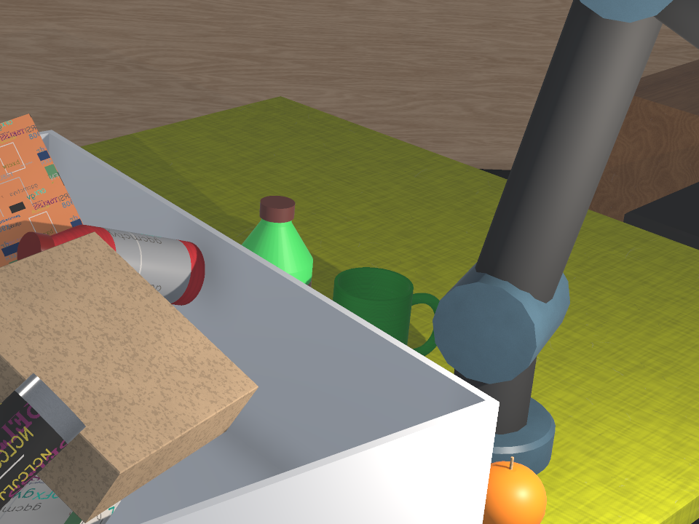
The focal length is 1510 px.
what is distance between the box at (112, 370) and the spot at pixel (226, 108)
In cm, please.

roughly 310 cm

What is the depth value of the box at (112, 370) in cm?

roughly 99 cm

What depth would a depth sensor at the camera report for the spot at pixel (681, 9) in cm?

roughly 104 cm

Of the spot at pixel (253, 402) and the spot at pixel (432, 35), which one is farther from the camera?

the spot at pixel (432, 35)

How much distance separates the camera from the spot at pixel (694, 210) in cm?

roughly 204 cm

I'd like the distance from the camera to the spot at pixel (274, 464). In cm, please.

roughly 123 cm

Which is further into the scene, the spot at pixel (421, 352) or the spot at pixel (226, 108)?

the spot at pixel (226, 108)

